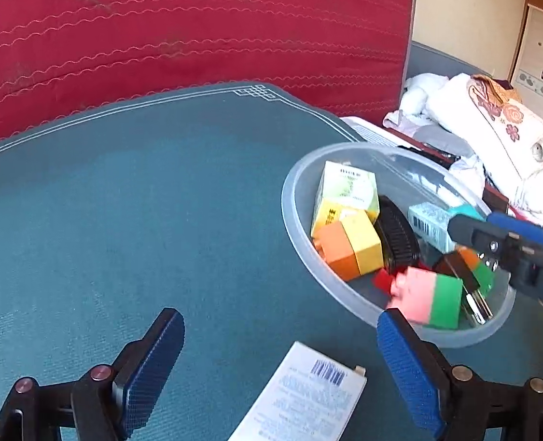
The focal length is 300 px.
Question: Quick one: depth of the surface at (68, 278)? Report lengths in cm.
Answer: The depth is 18.1 cm.

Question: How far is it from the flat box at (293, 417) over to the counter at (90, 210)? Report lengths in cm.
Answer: 23.6 cm

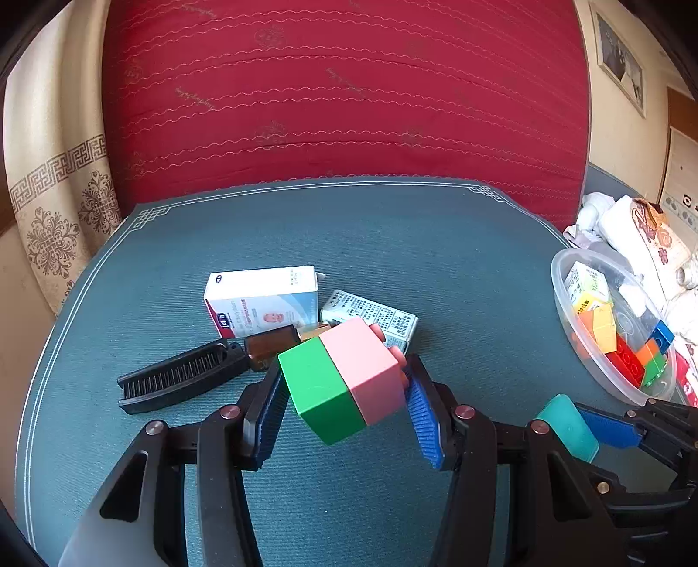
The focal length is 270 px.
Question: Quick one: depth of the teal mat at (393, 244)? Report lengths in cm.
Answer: The depth is 29.4 cm.

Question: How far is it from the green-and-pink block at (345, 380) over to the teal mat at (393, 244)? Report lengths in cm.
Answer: 23.1 cm

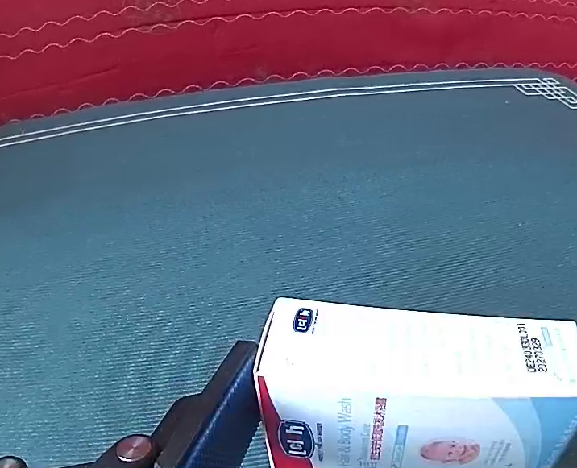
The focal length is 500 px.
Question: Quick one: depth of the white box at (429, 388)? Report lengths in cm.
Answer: The depth is 9.0 cm.

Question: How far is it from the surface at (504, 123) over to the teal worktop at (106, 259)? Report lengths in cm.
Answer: 35.5 cm

